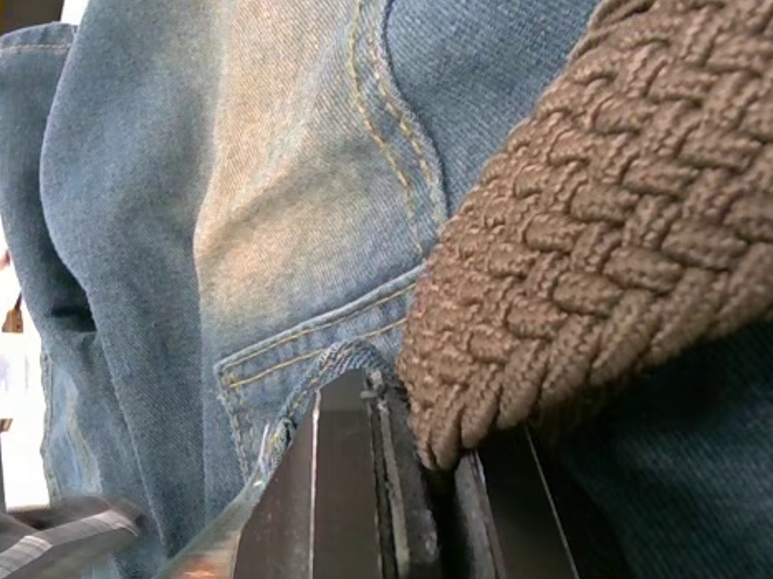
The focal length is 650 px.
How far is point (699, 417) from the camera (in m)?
0.078
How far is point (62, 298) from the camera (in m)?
0.231
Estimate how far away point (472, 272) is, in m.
0.071
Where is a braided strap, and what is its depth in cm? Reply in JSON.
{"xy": [619, 235], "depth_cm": 6.0}
